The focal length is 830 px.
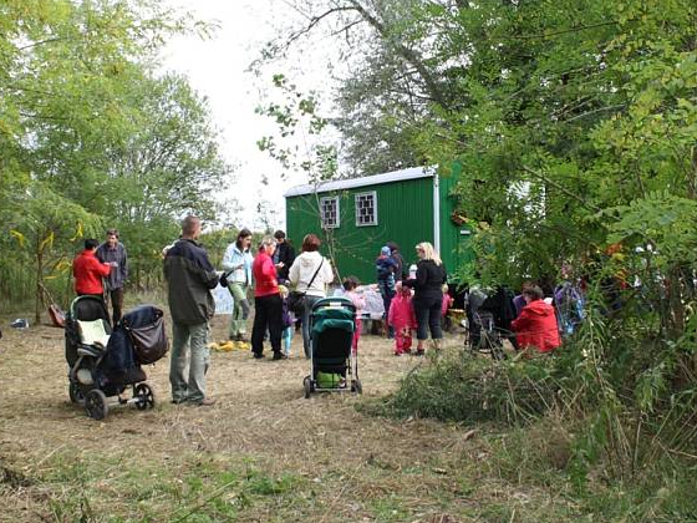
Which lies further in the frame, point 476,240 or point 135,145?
point 135,145

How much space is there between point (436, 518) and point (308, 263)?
19.0ft

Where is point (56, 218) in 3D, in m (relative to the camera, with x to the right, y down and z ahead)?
(-4.72, -0.69, 13.30)

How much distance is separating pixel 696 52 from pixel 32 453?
14.6 ft

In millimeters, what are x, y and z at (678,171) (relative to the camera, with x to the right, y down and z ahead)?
(1735, -475, 4415)

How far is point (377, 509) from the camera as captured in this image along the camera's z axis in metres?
4.13

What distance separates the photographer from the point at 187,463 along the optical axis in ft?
16.6

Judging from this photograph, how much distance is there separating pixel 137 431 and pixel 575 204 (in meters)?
3.46

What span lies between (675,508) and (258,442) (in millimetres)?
2748

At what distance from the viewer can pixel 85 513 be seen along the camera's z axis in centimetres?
386

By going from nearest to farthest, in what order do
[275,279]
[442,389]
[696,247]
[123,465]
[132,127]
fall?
[696,247] < [123,465] < [442,389] < [275,279] < [132,127]

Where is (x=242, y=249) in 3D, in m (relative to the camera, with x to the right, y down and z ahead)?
(-1.41, -0.16, 10.98)

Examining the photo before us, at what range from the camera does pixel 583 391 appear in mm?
4949

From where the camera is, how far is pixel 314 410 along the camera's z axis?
662 cm

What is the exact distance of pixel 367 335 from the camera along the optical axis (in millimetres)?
12936

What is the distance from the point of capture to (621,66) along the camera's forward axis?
3860mm

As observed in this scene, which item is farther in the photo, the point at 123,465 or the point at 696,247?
the point at 123,465

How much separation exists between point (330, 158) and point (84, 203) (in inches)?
251

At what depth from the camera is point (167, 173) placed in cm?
2135

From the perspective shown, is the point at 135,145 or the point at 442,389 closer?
the point at 442,389

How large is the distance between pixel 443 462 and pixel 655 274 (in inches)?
64.0

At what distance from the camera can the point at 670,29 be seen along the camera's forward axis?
4.63m

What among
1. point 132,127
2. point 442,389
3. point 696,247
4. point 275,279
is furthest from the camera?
point 132,127
